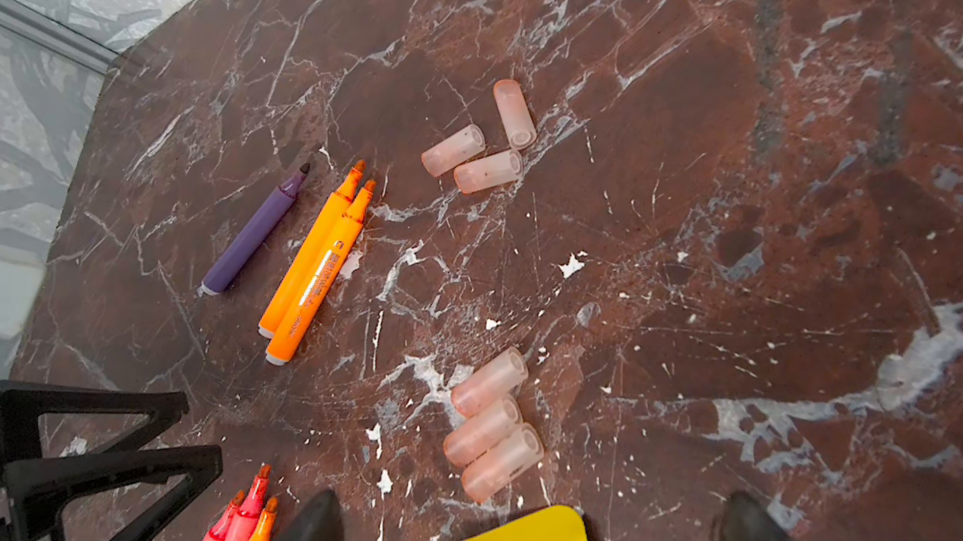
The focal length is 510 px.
Trimming the image upward from its lower edge, which of the pale pink pen cap at [464, 146] or the purple pen at [220, 276] is the first to be trimmed off?
Answer: The purple pen.
If objects are stored in an array ordered by image column, with index 0 at the left, which gets index 0: the pale pink pen cap at [464, 146] or the purple pen at [220, 276]?
Answer: The purple pen.
Measuring horizontal pixel position from the image's left edge, is the pale pink pen cap at [464, 146] farther from that edge than the purple pen at [220, 276]?
Answer: Yes.
